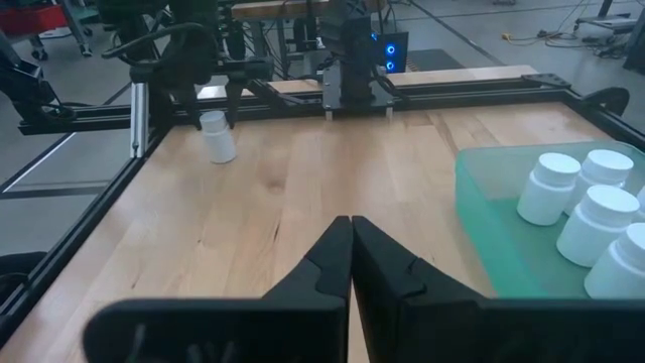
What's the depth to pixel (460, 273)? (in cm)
30.5 cm
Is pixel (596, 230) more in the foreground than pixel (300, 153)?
Yes
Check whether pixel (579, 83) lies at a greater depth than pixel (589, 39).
No
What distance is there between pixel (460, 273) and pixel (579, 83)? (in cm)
302.4 cm
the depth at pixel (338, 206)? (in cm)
39.2 cm
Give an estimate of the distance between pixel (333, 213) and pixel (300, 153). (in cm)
13.8 cm
